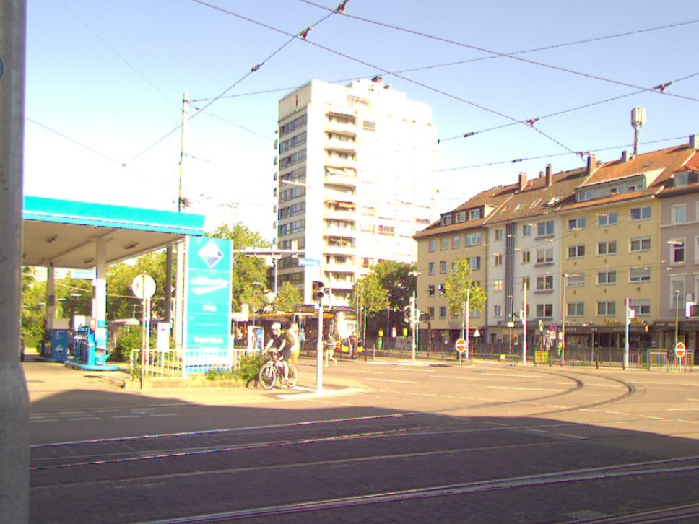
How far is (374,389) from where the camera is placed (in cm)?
1805

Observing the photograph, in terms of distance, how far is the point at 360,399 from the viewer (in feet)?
48.9

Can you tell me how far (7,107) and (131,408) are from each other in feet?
38.7

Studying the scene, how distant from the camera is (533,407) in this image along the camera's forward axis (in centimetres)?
1332

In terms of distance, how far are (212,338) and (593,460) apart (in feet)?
44.2

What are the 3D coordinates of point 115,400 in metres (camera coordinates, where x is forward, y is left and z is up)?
(14.24, 4.85, -2.76)

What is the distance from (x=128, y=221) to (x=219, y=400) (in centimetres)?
992

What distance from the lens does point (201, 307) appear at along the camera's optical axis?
64.3 feet

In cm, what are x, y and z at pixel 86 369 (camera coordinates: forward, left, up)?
(2191, 838, -329)

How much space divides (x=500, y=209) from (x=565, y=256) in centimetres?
1084

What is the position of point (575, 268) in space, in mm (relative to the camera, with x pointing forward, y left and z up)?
(72713, -22407, -799)

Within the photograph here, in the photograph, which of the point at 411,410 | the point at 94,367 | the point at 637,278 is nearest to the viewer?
the point at 411,410

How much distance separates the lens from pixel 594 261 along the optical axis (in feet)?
232

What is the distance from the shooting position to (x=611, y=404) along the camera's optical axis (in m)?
14.3

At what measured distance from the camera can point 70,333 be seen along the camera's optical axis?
26.4m

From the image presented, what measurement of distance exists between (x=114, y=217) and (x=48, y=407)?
10482 mm

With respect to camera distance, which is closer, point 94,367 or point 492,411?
point 492,411

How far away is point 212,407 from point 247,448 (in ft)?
17.1

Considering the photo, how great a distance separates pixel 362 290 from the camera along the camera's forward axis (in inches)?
3007

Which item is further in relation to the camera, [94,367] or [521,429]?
[94,367]

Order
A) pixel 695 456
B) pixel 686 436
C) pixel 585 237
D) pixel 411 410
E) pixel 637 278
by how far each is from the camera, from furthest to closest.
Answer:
pixel 585 237 → pixel 637 278 → pixel 411 410 → pixel 686 436 → pixel 695 456

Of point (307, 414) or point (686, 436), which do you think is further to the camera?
point (307, 414)

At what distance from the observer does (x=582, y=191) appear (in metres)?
73.4
